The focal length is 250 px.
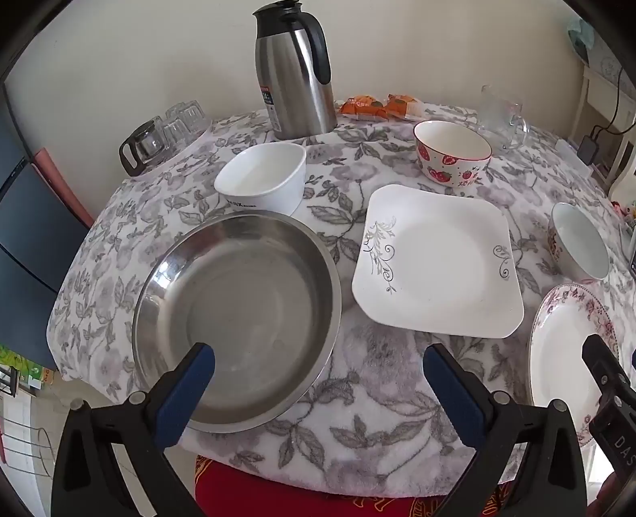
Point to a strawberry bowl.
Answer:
[451, 155]

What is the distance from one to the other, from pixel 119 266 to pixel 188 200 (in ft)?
0.561

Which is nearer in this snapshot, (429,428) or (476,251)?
(429,428)

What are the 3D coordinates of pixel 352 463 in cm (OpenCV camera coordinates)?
(2.8, 16.3, 14.7)

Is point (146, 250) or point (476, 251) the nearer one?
point (476, 251)

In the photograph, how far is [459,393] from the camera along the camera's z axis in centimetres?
6.8

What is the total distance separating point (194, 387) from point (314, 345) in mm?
138

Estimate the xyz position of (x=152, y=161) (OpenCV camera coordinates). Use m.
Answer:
(-0.425, -0.259, 0.501)

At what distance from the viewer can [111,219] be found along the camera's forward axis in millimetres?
425

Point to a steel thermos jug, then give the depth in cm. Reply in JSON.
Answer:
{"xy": [295, 70], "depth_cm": 31.5}

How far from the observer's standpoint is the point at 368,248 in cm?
24.0

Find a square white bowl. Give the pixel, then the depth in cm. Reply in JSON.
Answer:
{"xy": [263, 177], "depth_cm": 34.5}

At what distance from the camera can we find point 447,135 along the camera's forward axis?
310 mm

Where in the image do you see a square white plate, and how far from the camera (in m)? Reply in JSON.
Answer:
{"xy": [437, 259], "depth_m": 0.237}

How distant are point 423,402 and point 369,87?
64.8 centimetres

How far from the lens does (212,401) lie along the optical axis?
7.50 inches

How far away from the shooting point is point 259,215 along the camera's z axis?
0.888 ft

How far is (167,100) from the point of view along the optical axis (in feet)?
1.781

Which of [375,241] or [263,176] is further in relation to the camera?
[263,176]

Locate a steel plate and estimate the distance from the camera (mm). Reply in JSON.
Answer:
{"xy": [242, 319], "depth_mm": 239}

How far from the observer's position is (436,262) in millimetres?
235

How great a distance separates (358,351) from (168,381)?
0.544 ft
